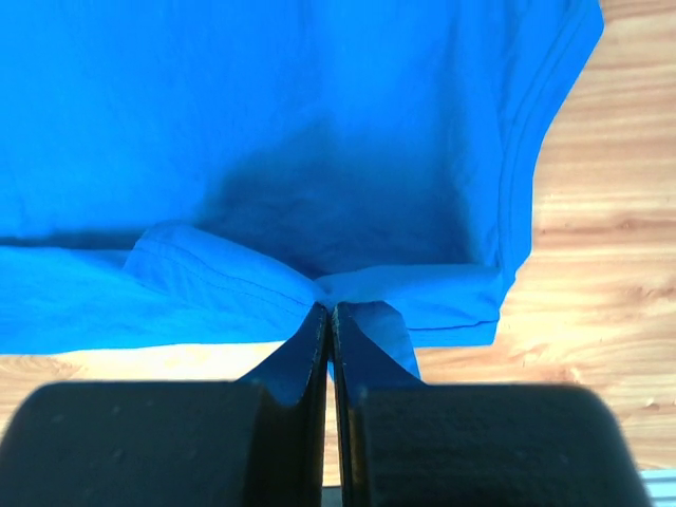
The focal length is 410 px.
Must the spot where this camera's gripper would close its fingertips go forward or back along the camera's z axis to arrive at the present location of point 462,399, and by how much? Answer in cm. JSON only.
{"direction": "back", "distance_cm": 11.5}

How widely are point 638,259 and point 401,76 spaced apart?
208mm

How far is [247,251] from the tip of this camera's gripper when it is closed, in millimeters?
94

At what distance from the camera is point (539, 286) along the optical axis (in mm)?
286

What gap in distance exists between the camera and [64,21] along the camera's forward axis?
20.4 centimetres

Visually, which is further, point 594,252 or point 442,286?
point 594,252

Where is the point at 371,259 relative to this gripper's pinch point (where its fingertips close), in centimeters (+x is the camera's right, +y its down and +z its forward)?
(2.6, -1.5, 11.9)

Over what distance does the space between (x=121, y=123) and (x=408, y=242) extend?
0.183m

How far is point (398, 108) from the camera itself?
8.86 inches

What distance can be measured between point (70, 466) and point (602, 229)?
12.16 inches

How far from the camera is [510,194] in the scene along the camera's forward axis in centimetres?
24.5

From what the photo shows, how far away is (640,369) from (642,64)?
234 mm

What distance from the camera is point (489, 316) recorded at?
275mm

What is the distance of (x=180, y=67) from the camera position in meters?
0.213

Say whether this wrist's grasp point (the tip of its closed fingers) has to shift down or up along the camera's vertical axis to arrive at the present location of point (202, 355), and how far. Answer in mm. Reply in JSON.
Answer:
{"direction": "down", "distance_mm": 58}

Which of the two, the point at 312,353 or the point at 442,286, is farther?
the point at 442,286

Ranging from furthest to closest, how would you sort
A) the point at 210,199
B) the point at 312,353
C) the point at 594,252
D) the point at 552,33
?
the point at 594,252 > the point at 210,199 > the point at 552,33 > the point at 312,353

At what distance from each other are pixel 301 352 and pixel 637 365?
1.131 feet

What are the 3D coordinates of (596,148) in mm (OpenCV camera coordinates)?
(157, -62, 241)

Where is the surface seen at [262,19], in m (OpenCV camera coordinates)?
(-0.035, -0.116, 0.203)

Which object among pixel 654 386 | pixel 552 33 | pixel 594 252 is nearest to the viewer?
pixel 552 33

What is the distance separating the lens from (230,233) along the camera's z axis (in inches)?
10.21

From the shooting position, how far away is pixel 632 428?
1.165ft

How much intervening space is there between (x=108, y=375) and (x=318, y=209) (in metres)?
0.216

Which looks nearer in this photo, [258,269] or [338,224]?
[258,269]

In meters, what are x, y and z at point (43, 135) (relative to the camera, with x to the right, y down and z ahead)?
(-0.165, -0.066, 0.230)

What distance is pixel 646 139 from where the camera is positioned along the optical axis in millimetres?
239
